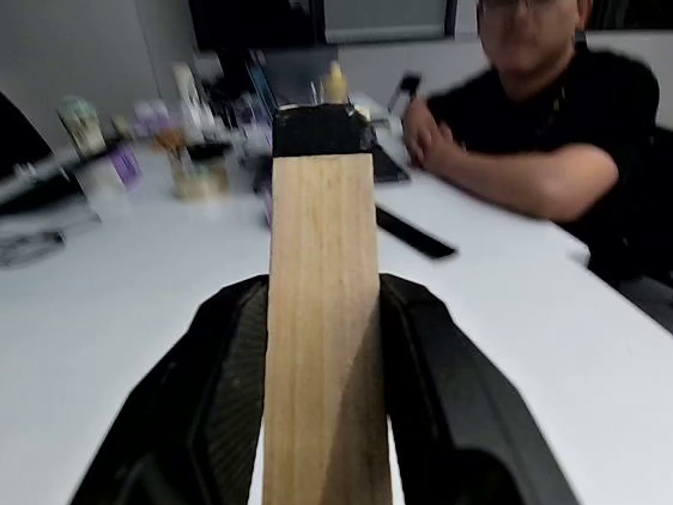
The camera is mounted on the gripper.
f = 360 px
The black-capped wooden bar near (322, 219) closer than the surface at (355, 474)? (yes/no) No.
